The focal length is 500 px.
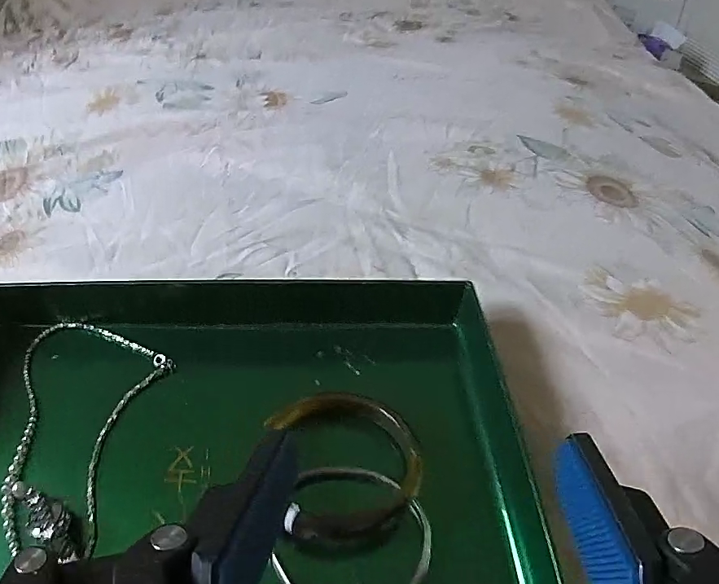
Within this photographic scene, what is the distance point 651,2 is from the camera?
1.436 meters

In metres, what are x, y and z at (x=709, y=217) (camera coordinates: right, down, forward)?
(0.338, -0.076, 0.400)

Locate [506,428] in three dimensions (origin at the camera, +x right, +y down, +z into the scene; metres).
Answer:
(0.064, 0.061, 0.211)

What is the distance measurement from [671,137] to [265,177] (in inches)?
20.93

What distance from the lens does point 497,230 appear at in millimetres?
352

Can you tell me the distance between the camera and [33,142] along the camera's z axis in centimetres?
44.5

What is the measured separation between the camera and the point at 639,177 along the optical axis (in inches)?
17.46

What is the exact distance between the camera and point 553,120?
52.5 centimetres

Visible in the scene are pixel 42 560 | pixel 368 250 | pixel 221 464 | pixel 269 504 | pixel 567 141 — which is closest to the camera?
pixel 42 560

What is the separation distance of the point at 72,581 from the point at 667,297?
1.190 feet

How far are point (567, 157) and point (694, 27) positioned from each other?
169.0 cm

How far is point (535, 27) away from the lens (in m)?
0.933

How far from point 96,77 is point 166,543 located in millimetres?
711

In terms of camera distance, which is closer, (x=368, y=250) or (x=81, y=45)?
(x=368, y=250)

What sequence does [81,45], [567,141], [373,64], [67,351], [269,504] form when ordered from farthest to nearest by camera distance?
1. [81,45]
2. [373,64]
3. [567,141]
4. [67,351]
5. [269,504]

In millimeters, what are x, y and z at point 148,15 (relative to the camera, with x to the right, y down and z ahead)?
(-474, -590, 900)

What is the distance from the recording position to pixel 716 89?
51.49 inches

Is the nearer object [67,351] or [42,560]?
[42,560]

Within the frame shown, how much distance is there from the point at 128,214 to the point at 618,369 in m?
0.351

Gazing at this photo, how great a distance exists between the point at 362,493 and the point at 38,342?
8.12 inches

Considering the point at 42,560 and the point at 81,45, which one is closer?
the point at 42,560

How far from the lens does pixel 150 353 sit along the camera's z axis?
0.833 ft

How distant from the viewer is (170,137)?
17.52 inches
